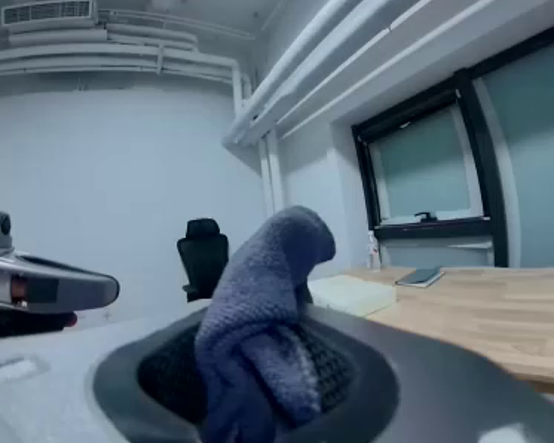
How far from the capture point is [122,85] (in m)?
1.780

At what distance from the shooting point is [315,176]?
193.3 cm

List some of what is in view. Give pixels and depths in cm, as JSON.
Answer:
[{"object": "dark blue-grey cloth", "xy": [265, 309], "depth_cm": 7.5}]

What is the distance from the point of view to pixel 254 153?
2.580 meters

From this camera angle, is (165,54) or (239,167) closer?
(165,54)

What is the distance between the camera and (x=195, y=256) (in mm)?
2055

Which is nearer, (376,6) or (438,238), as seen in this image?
(376,6)

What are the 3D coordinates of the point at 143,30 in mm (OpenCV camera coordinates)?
(-1276, -1842, 1476)

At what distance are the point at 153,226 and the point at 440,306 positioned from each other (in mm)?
2151

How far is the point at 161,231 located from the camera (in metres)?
1.996

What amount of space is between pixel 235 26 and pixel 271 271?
10.076ft

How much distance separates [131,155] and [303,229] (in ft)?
7.681

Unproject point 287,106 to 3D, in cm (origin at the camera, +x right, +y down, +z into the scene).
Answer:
(10.1, -92.8, 167.9)

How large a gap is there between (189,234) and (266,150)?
1.137m

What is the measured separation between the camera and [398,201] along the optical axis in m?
1.667

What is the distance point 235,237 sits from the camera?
240.4 centimetres

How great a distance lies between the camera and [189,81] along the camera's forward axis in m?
2.179

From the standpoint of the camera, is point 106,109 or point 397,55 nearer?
point 397,55
